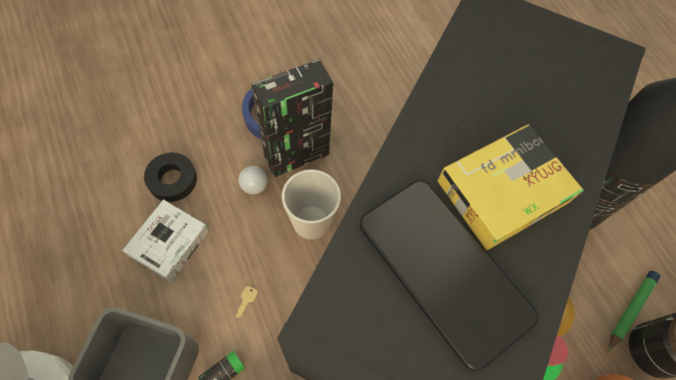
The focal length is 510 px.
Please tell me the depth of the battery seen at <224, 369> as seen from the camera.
The camera sees the battery seen at <224, 369> at a depth of 0.604 metres.
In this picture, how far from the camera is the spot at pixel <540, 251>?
Judging by eye, the spot at pixel <540, 251> is 0.436 metres from the camera.
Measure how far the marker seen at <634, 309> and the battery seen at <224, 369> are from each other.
Going straight from the marker seen at <634, 309> to the battery seen at <224, 369> covers 0.529 metres.
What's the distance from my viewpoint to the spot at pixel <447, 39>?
The camera is separated from the spot at pixel <447, 39> by 0.529 metres.
